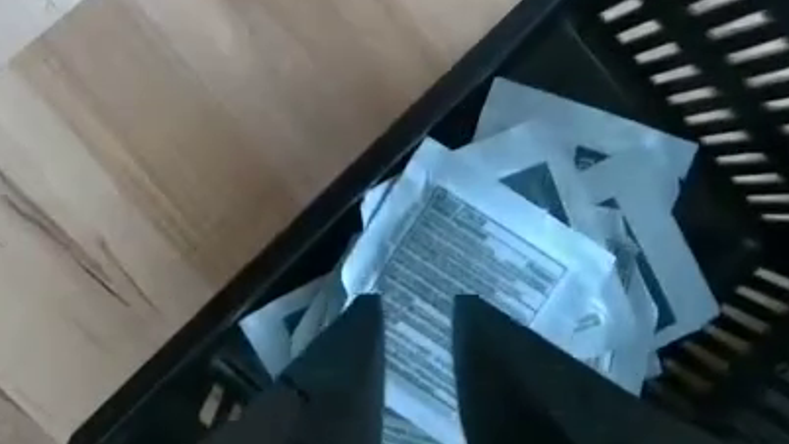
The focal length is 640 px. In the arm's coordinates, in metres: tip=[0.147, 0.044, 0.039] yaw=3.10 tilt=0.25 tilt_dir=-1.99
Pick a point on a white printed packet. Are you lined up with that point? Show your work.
White printed packet: pixel (481, 256)
Going straight down, the gripper lands at: (398, 280)
Offset right in the image: about 0.018 m
Offset up in the image: about 0.005 m
Image right, in the arm's axes = (cos(yaw), sin(yaw)) = (cos(3.10), sin(3.10)) = (-0.999, 0.042)
Image up, in the arm's axes = (-sin(yaw), cos(yaw)) = (-0.042, -0.999)
Move = offset right * image right + offset up * image up = 0.018 * (-0.999, 0.042) + 0.005 * (-0.042, -0.999) = (-0.018, -0.004) m
Target = tip + move = (0.147, 0.044) + (-0.018, -0.004) = (0.129, 0.040) m
Distance to move = sqrt((-0.018)^2 + (-0.004)^2) = 0.018 m
Lined up (within 0.02 m)? 0.018 < 0.02, so yes
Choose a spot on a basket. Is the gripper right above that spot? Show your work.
Basket: pixel (746, 111)
Going straight down, the gripper lands at: (398, 280)
Offset right in the image: about 0.081 m
Offset up in the image: about 0.037 m
Image right, in the arm's axes = (cos(yaw), sin(yaw)) = (cos(3.10), sin(3.10)) = (-0.999, 0.042)
Image up, in the arm's axes = (-sin(yaw), cos(yaw)) = (-0.042, -0.999)
Move = offset right * image right + offset up * image up = 0.081 * (-0.999, 0.042) + 0.037 * (-0.042, -0.999) = (-0.082, -0.034) m
Target = tip + move = (0.147, 0.044) + (-0.082, -0.034) = (0.065, 0.010) m
Distance to move = sqrt((-0.082)^2 + (-0.034)^2) = 0.089 m
Lined up (within 0.02 m)? 0.089 >= 0.02, so no
